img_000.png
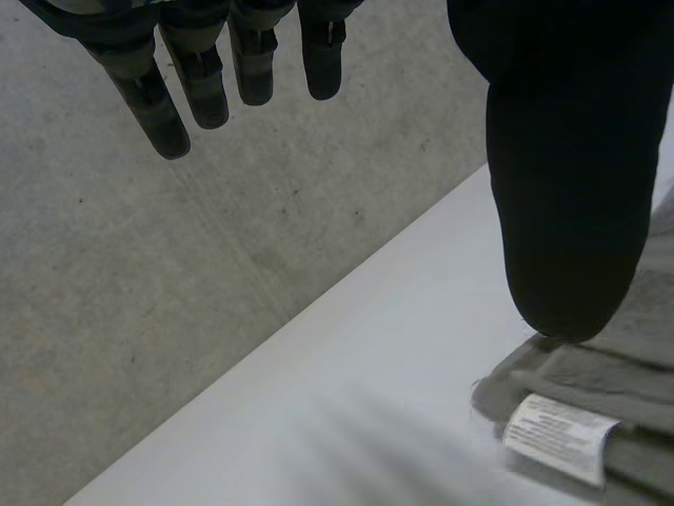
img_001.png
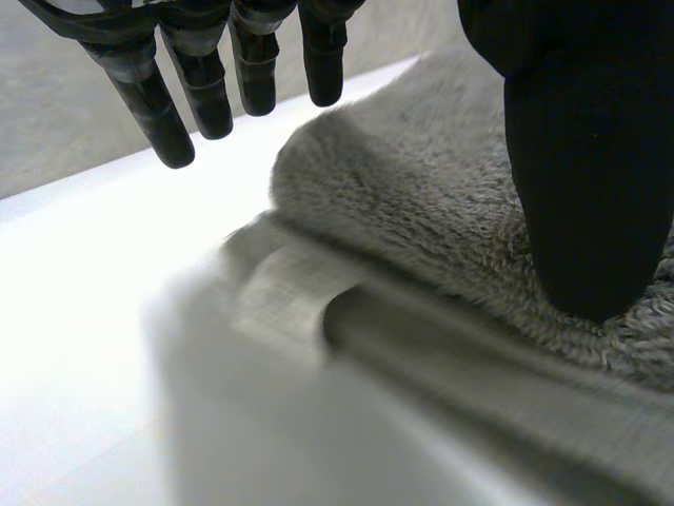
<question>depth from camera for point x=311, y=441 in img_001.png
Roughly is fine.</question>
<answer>The distance from the camera to point x=311, y=441 in img_001.png is 0.24 meters.</answer>
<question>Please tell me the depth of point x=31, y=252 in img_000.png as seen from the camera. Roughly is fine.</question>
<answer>Along the camera's viewing axis, point x=31, y=252 in img_000.png is 0.53 meters out.</answer>
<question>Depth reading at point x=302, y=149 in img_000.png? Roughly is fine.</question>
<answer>Relative to the camera, point x=302, y=149 in img_000.png sits at a depth of 0.70 meters.</answer>
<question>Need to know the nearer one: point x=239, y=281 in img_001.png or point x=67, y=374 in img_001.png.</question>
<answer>Between point x=239, y=281 in img_001.png and point x=67, y=374 in img_001.png, the lens is nearest to point x=67, y=374 in img_001.png.</answer>
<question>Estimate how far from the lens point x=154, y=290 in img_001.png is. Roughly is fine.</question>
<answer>Measured from the camera, point x=154, y=290 in img_001.png is 0.35 meters away.</answer>
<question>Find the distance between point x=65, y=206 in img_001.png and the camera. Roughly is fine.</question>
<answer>Point x=65, y=206 in img_001.png appears at a camera distance of 0.47 meters.</answer>
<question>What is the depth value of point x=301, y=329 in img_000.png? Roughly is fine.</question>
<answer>The camera sees point x=301, y=329 in img_000.png at a depth of 0.61 meters.</answer>
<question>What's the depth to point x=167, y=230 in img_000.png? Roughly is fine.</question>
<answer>The camera depth at point x=167, y=230 in img_000.png is 0.60 meters.</answer>
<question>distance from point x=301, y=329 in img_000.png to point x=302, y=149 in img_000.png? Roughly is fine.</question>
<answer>Between point x=301, y=329 in img_000.png and point x=302, y=149 in img_000.png, the distance is 0.30 meters.</answer>
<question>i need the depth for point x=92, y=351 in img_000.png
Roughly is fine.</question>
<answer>The distance from the camera to point x=92, y=351 in img_000.png is 0.56 meters.</answer>
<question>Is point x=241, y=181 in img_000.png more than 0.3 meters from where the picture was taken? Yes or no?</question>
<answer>yes</answer>
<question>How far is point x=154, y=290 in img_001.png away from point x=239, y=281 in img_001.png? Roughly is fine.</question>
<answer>The estimated distance from point x=239, y=281 in img_001.png to point x=154, y=290 in img_001.png is 0.07 meters.</answer>
